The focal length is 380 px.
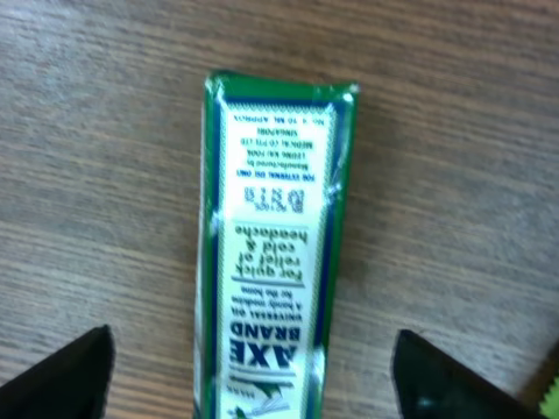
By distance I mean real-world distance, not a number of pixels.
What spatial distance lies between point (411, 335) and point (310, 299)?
26 mm

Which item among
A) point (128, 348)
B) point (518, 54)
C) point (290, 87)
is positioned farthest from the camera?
point (128, 348)

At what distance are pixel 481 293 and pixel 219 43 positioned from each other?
0.338 feet

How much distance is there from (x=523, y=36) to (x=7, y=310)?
0.562ft

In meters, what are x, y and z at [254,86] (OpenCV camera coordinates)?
(-0.005, -0.025, 0.075)

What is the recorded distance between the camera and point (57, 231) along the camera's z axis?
112mm

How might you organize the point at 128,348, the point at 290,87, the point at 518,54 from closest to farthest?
the point at 290,87, the point at 518,54, the point at 128,348

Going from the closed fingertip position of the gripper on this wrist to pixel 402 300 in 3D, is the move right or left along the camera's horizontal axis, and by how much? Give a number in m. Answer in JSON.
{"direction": "right", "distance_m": 0.044}

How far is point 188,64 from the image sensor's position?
99 mm

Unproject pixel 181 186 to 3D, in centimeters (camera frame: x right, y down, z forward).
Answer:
(-2.9, -0.7, 10.8)

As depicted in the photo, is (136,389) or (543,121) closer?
(543,121)

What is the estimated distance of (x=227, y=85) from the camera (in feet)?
0.246

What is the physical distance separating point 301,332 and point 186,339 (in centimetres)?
5.0

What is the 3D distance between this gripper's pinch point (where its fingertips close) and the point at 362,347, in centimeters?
4.3

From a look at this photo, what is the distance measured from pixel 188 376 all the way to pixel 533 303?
0.109m

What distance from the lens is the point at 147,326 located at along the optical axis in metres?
0.120

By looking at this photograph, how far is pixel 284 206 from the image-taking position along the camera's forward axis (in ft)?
0.264

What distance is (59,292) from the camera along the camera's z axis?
117 mm

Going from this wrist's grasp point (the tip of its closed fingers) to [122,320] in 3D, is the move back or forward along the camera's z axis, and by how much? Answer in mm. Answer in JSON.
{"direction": "forward", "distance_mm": 25}

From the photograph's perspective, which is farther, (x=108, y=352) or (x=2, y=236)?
(x=2, y=236)

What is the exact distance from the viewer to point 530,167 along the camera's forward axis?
105 millimetres

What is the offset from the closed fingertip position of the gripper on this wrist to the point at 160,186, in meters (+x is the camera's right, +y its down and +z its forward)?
(-0.028, -0.041, 0.013)

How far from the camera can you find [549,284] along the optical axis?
11.4 cm

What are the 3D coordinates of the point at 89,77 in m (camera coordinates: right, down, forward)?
(-0.053, -0.037, 0.100)

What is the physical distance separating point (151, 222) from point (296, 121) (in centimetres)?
5.8

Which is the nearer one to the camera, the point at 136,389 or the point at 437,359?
the point at 437,359

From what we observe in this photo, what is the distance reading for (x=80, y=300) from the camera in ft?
0.387
